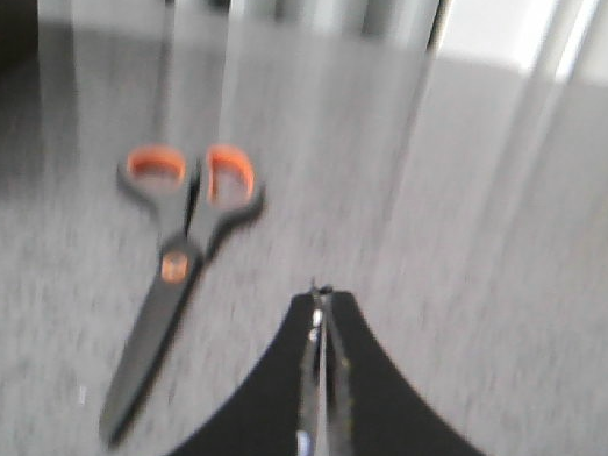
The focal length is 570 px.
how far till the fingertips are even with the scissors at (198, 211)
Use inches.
Roughly 6.4 inches.
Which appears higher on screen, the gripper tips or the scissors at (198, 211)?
The scissors at (198, 211).
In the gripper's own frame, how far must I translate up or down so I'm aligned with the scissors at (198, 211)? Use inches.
Down 1.7 inches.
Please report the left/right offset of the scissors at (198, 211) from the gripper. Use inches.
Left 2.5 inches.
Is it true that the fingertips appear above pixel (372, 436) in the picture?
Yes.
